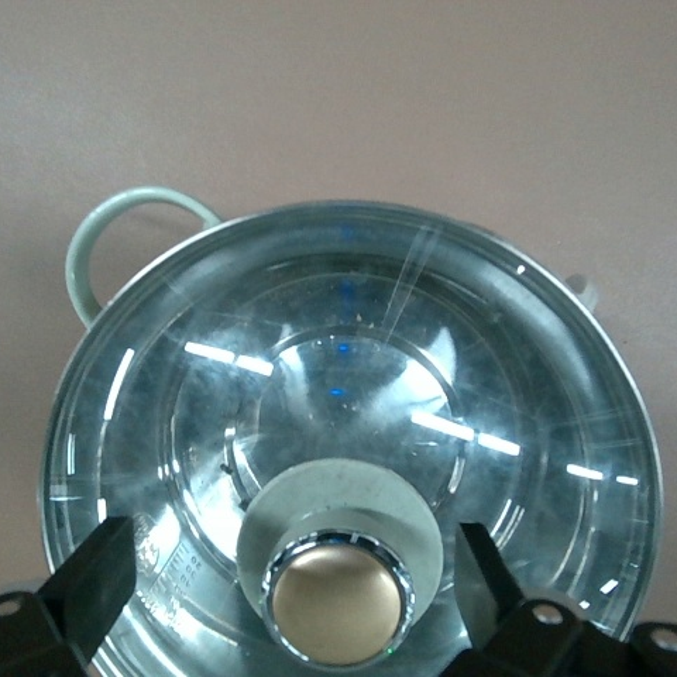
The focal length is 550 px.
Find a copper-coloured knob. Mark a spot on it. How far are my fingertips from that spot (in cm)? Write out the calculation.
Where the fingertips would meet: at (295, 551), depth ≈ 16.4 cm
Copper-coloured knob: at (342, 598), depth ≈ 15.0 cm
Ahead = object depth - fingertip depth = 15.0 - 16.4 = -1.4 cm
Right of the fingertips ≈ 1.4 cm
Down from the fingertips ≈ 0.8 cm
Distance = sqrt(ahead^2 + right^2 + down^2) = sqrt((-1.4)^2 + 1.4^2 + 0.8^2) = 2.1 cm
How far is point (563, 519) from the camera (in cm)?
23.5
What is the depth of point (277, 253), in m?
0.209
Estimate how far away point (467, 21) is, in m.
0.312
